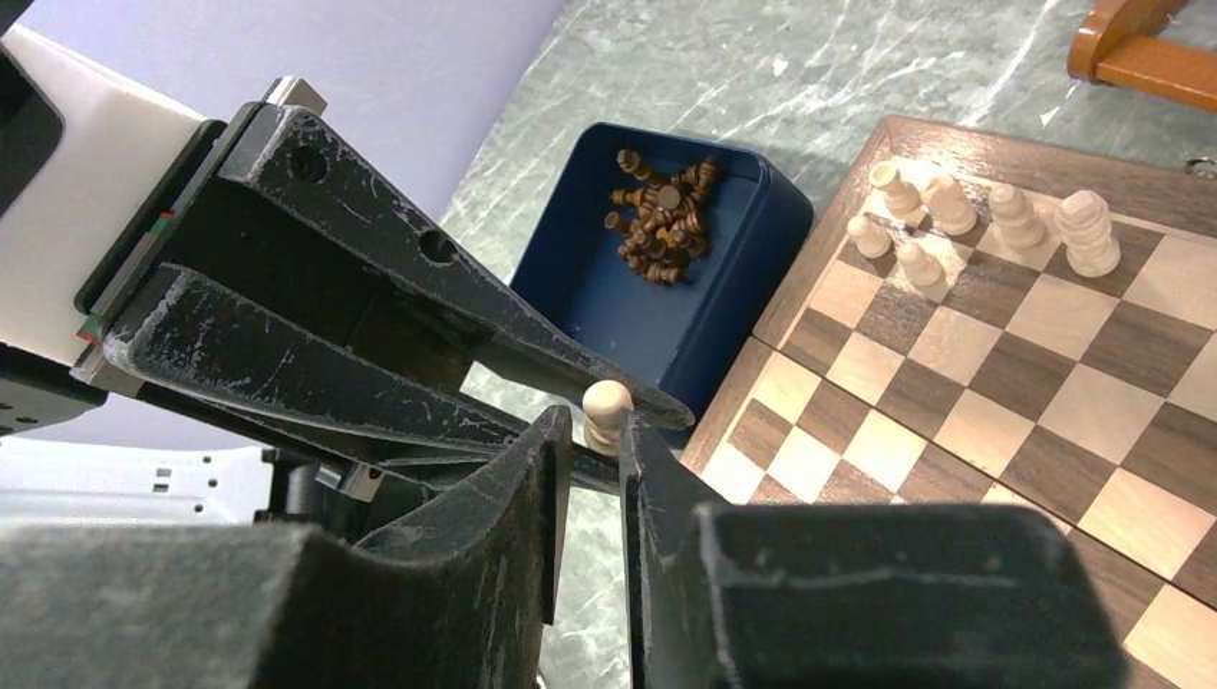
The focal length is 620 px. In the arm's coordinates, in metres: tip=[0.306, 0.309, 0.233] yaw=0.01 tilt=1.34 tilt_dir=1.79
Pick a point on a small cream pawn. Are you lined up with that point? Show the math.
Small cream pawn: at (606, 398)
Going straight down, the gripper lands at: (595, 419)
Error right in the picture ≈ 0.003 m
Error up in the picture ≈ 0.005 m
Picture right, in the arm's axes = (cos(yaw), sin(yaw)) = (cos(0.01), sin(0.01)) = (1.000, 0.010)
Picture up, in the arm's axes = (-sin(yaw), cos(yaw)) = (-0.010, 1.000)
Move = error right · picture right + error up · picture up = 0.003 · (1.000, 0.010) + 0.005 · (-0.010, 1.000) = (0.003, 0.005) m
Target = tip + move = (0.306, 0.309) + (0.003, 0.005) = (0.309, 0.314) m
Length of the move = √(0.003² + 0.005²) = 0.006 m
Lined up (within 0.02 m)? 0.006 < 0.02, so yes
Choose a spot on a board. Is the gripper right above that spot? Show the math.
Board: at (1008, 386)
Going straight down, the gripper lands at: (595, 419)
Error right in the picture ≈ 0.057 m
Error up in the picture ≈ 0.045 m
Picture right, in the arm's axes = (cos(yaw), sin(yaw)) = (cos(0.01), sin(0.01)) = (1.000, 0.010)
Picture up, in the arm's axes = (-sin(yaw), cos(yaw)) = (-0.010, 1.000)
Move = error right · picture right + error up · picture up = 0.057 · (1.000, 0.010) + 0.045 · (-0.010, 1.000) = (0.057, 0.046) m
Target = tip + move = (0.306, 0.309) + (0.057, 0.046) = (0.363, 0.355) m
Length of the move = √(0.057² + 0.046²) = 0.073 m
Lined up (within 0.02 m)? 0.073 ≥ 0.02, so no
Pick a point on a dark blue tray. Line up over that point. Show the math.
Dark blue tray: at (623, 307)
Going straight down, the gripper lands at: (595, 419)
Error right in the picture ≈ -0.181 m (measured in the arm's xy plane; from this camera angle, the point appears right of the landing spot)
Error up in the picture ≈ 0.164 m
Picture right, in the arm's axes = (cos(yaw), sin(yaw)) = (cos(0.01), sin(0.01)) = (1.000, 0.010)
Picture up, in the arm's axes = (-sin(yaw), cos(yaw)) = (-0.010, 1.000)
Move = error right · picture right + error up · picture up = -0.181 · (1.000, 0.010) + 0.164 · (-0.010, 1.000) = (-0.183, 0.162) m
Target = tip + move = (0.306, 0.309) + (-0.183, 0.162) = (0.123, 0.471) m
Length of the move = √((-0.183)² + 0.162²) = 0.244 m
Lined up before moving (within 0.02 m)? 0.244 ≥ 0.02, so no
